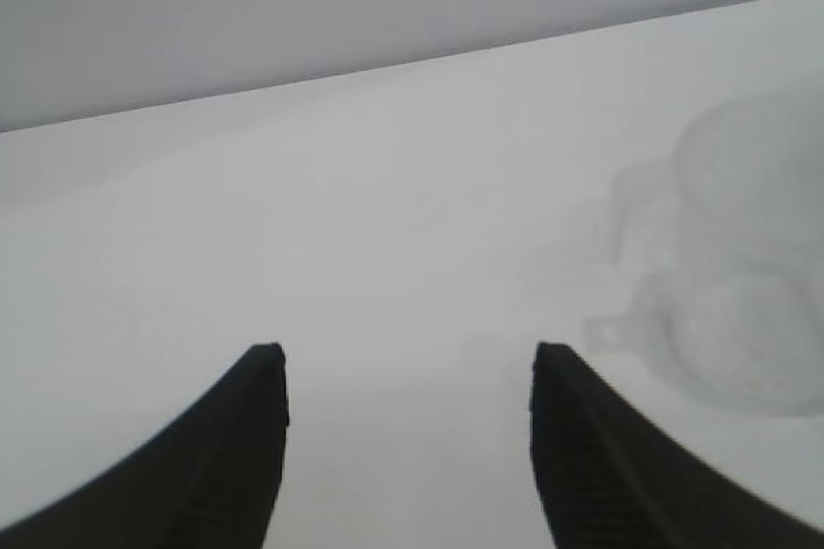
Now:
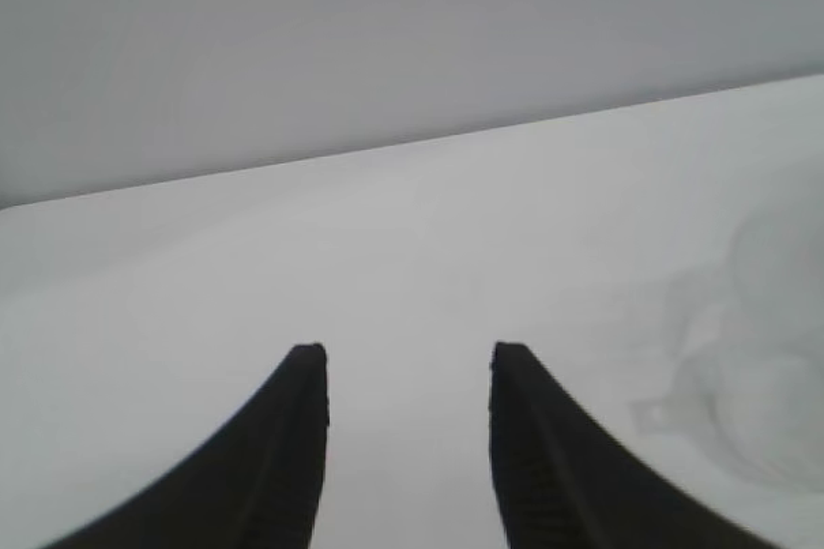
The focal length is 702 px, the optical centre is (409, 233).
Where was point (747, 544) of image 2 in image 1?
on the gripper
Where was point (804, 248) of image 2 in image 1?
[796, 166]
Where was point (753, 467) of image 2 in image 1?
[705, 387]
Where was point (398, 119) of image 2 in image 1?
[382, 41]
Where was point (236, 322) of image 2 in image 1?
[195, 241]
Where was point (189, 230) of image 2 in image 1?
[163, 154]
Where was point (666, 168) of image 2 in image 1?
[659, 86]
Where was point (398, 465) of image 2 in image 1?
[336, 379]
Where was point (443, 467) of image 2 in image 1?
[381, 382]
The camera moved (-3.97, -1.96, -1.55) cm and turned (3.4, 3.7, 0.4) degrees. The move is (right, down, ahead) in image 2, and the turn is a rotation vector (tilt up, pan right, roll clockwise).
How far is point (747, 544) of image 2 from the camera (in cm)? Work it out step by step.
Match in image 1: it moves with the camera, so can't triangulate
Depth by eye ~ 6.7 cm
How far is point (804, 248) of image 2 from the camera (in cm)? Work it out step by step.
Match in image 1: (796, 166)
Lens distortion: small
With the camera's turn undone = (796, 166) rotated by (-3.4, -3.7, -0.4) degrees = (737, 207)
Shift in x = 737 - 804 = -67 px
Pixels from centre = 737 - 409 = 328 px
Depth = (focal length * move right - pixels from centre * move ahead) / shift = (702 * (-3.97) - 328 * (-1.55)) / (-67) = (-2786.94 - (-508.4)) / (-67) = -2278.54 / (-67) = 34.0 cm
